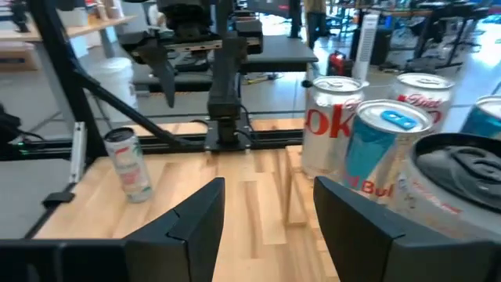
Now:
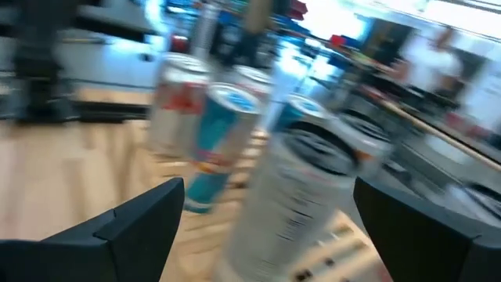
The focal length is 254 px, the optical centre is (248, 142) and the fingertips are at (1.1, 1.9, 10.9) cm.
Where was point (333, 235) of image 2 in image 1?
out of view
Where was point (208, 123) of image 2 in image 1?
[360, 147]
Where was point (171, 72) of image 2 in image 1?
[319, 96]
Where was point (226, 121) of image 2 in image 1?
[381, 144]
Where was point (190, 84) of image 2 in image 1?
[340, 106]
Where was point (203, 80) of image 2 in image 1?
[354, 99]
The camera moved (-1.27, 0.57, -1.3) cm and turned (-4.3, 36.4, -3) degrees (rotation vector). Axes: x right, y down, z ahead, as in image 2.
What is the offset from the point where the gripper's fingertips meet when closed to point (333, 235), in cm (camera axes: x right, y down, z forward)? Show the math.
Match in image 1: out of view, so can't triangulate
Depth ≈ 32.7 cm
Right of the camera ≈ 11.1 cm
Down from the camera ≈ 12.0 cm
Offset = (right, down, depth) - fingertips = (11.1, 12.0, 32.7) - (1.1, 1.9, 10.9) = (10.0, 10.1, 21.8) cm
Would the fingertips close on that exact spot? no
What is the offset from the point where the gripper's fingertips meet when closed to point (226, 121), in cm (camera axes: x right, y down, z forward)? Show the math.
Match in image 1: (381, 144)
Lens distortion: small
Without the rotation = (381, 144) rotated by (4.3, -36.4, 3) degrees = (209, 127)
Shift in x = 209 - 226 = -17 px
Pixels from centre = 209 - 248 = -39 px
Depth = (focal length * move right - pixels from centre * move ahead) / shift = (254 * (-1.27) - (-39) * (-1.3)) / (-17) = (-322.58 - 50.7) / (-17) = -373.28 / (-17) = 22.0 cm
Right of the camera = (x - centre x) * depth / focal length = (226 - 248) * 22.0 / 254 = -1.9 cm
Down from the camera = (y - centre y) * depth / focal length = (121 - 142) * 22.0 / 254 = -1.8 cm
Offset = (right, down, depth) - fingertips = (-1.9, -1.8, 22.0) - (1.1, 1.9, 10.9) = (-3.0, -3.7, 11.1) cm
Would the fingertips close on that exact spot? no
